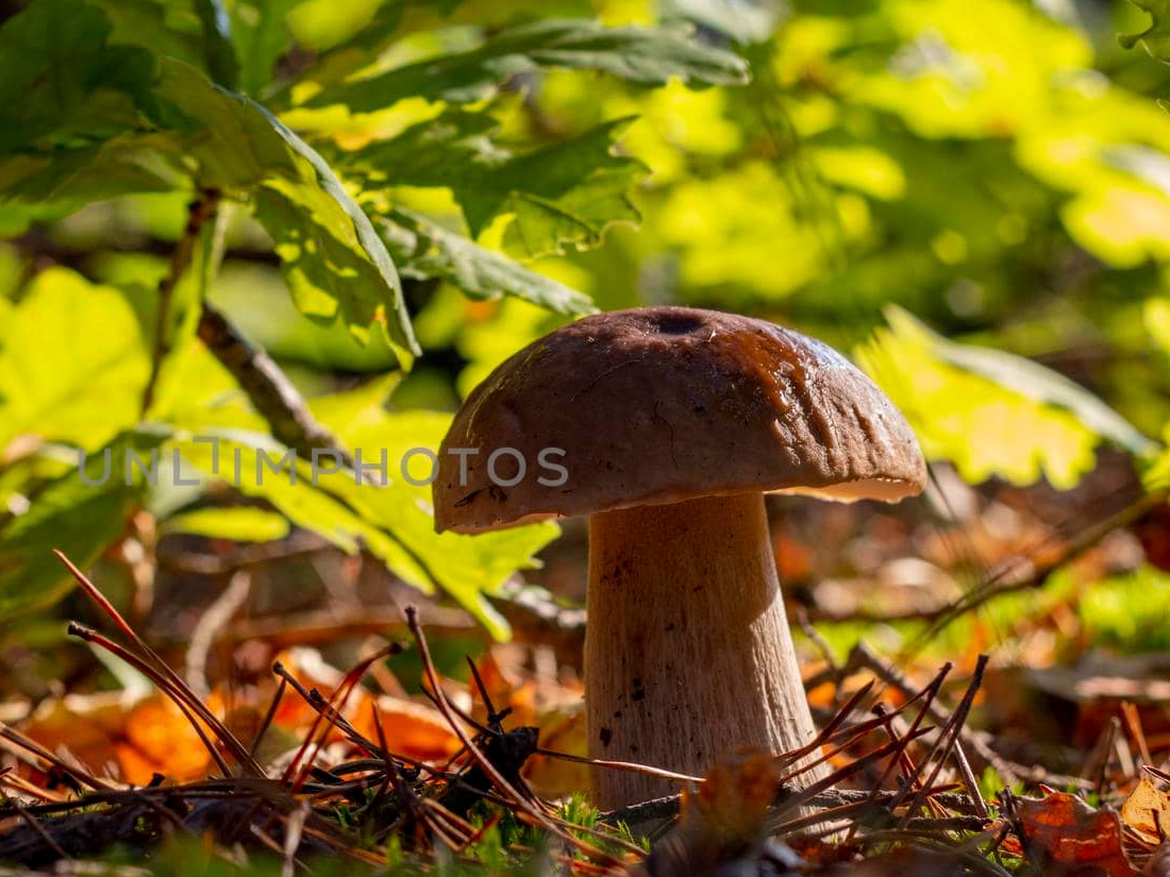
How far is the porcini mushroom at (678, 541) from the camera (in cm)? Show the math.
Edge pixels: (432, 484), (924, 484)
Physical size ≈ 9.5 cm
Size in pixels = 924 - 432 = 492 px
Focal length ≈ 3330 px
Distance from the camera = focal length · physical size / size in pixels = 3330 · 9.5 / 492 = 64.3 cm
